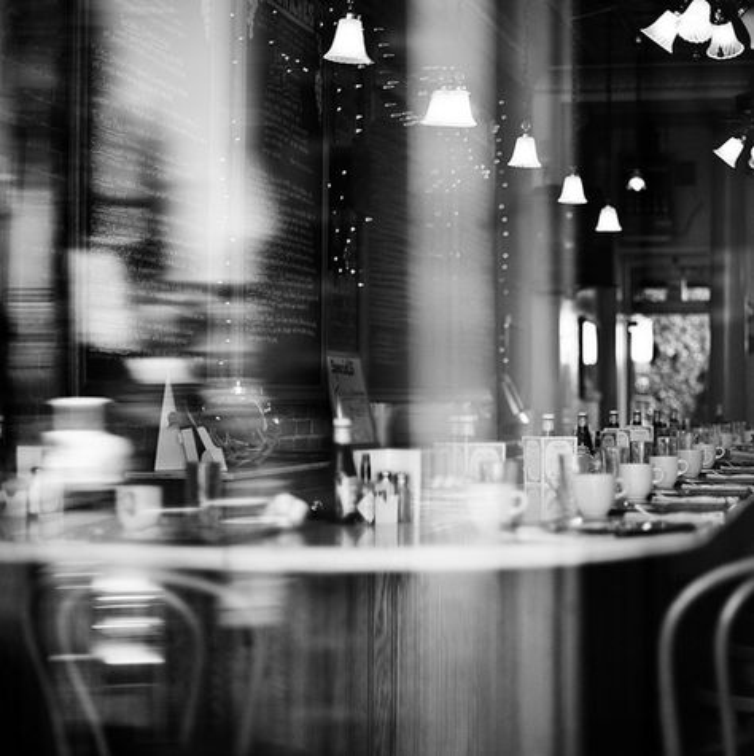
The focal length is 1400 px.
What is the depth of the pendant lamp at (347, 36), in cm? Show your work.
Edge pixels: (349, 12), (349, 65)
True size ≈ 16.6 cm
Size in the image = 65 - 12 = 53 px
Depth = focal length × true size / size in the image = 1400 × 16.6 / 53 = 438.5 cm
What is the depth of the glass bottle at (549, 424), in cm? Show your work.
Edge pixels: (548, 413), (548, 436)
True size ≈ 5.7 cm
Size in the image = 436 - 413 = 23 px
Depth = focal length × true size / size in the image = 1400 × 5.7 / 23 = 347.0 cm
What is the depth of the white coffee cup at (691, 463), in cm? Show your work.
Edge pixels: (690, 448), (690, 478)
True size ≈ 9.7 cm
Size in the image = 478 - 448 = 30 px
Depth = focal length × true size / size in the image = 1400 × 9.7 / 30 = 452.7 cm
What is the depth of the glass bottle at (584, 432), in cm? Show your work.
Edge pixels: (582, 411), (588, 453)
True size ≈ 13.5 cm
Size in the image = √((588 - 582)² + (453 - 411)²) = 42 px
Depth = focal length × true size / size in the image = 1400 × 13.5 / 42 = 450.0 cm
